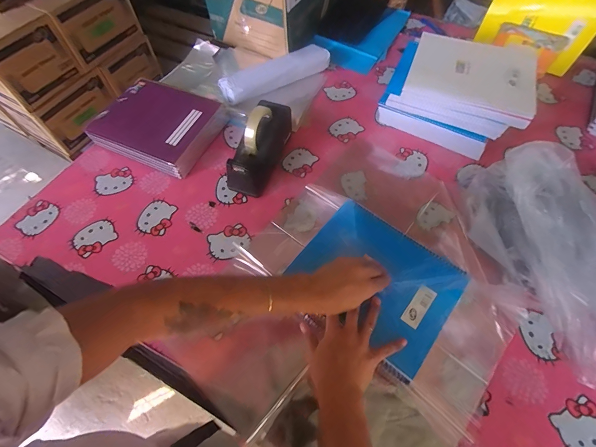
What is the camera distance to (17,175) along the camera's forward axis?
1909 mm

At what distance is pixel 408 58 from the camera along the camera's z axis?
721 mm

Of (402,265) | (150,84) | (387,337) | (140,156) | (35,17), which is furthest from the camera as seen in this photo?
(35,17)

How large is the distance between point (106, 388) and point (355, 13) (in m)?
1.70

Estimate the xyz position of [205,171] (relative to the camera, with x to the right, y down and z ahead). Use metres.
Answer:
(-0.215, -0.122, 0.738)

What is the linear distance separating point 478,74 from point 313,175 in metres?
0.42

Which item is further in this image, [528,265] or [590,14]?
[590,14]

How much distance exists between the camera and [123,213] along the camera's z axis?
692 millimetres

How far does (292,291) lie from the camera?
1.448ft

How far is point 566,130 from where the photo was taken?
794mm

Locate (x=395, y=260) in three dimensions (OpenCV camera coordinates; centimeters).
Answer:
(16.7, 6.3, 55.6)

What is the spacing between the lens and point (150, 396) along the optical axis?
1335 millimetres

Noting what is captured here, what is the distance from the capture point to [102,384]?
52.10 inches

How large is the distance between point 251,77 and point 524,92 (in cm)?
61.9

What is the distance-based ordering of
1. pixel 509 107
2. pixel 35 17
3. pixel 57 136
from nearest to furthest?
pixel 509 107 → pixel 35 17 → pixel 57 136

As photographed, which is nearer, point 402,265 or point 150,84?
point 402,265

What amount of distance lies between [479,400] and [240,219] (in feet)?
1.70

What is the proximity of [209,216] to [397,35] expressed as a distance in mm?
844

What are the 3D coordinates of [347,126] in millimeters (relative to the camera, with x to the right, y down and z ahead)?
(124, -246, 803)

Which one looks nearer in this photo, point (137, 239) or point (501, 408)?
point (501, 408)

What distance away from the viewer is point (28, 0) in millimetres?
1556

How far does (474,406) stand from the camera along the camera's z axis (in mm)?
508

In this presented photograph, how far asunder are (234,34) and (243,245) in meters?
0.68
